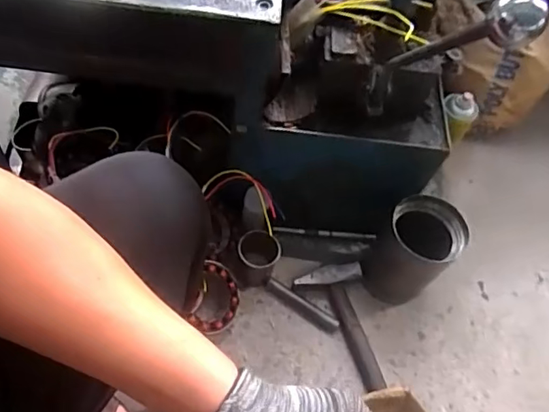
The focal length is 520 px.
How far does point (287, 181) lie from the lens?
851mm

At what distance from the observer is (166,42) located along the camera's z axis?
641 mm

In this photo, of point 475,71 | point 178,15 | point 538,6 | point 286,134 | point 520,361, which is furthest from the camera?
point 475,71

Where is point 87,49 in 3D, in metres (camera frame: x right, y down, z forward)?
(-0.238, -0.197, 0.643)

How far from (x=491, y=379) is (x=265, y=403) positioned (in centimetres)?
68.3

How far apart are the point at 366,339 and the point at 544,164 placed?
55.6 centimetres

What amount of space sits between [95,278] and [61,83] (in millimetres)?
695

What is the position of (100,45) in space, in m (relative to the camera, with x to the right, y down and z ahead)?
(-0.220, -0.200, 0.639)

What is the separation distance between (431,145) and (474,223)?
0.311 m

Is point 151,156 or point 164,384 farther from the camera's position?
point 151,156

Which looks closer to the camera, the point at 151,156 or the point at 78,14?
the point at 151,156

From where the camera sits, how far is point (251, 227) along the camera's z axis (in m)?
0.901

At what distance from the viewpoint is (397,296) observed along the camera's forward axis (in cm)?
89.7

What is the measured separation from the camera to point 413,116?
82.6 centimetres

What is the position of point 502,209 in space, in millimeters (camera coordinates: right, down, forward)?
(438, 11, 1070)

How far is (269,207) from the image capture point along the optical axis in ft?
2.868

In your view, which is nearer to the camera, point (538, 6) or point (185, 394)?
point (538, 6)

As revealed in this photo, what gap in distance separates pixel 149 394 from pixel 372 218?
614 millimetres

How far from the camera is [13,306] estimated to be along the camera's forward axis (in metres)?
0.335

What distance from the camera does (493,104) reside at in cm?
110.0

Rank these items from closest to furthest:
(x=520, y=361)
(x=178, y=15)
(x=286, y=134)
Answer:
(x=178, y=15) < (x=286, y=134) < (x=520, y=361)

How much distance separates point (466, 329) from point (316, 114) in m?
0.470

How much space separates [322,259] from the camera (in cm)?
97.1
